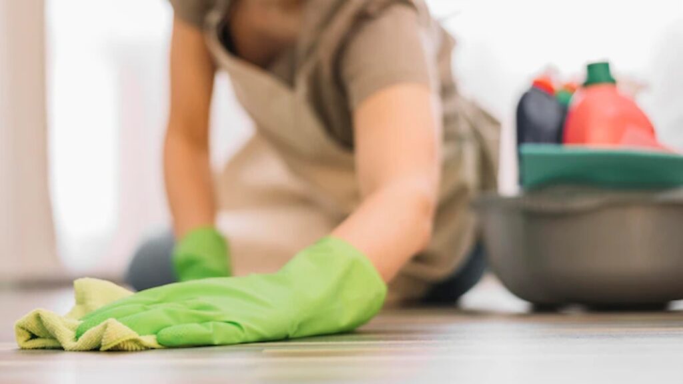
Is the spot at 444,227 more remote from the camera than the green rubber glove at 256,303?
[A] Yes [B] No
[A]
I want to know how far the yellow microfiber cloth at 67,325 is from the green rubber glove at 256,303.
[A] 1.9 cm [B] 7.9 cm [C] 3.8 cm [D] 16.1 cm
[D]
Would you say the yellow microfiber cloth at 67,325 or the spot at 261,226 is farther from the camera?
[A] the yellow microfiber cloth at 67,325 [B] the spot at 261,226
[B]
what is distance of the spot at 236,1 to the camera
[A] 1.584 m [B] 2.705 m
[A]
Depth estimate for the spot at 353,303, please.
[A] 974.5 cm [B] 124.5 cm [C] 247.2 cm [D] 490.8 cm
[B]
